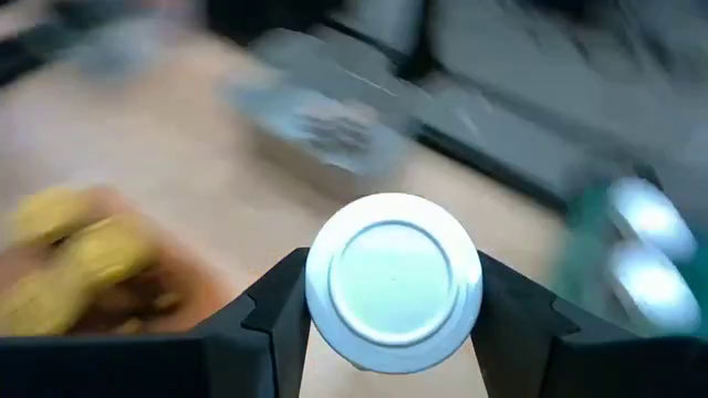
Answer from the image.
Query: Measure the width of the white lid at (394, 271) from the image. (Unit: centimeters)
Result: about 4.1 centimeters
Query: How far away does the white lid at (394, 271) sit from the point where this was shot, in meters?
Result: about 0.088 meters
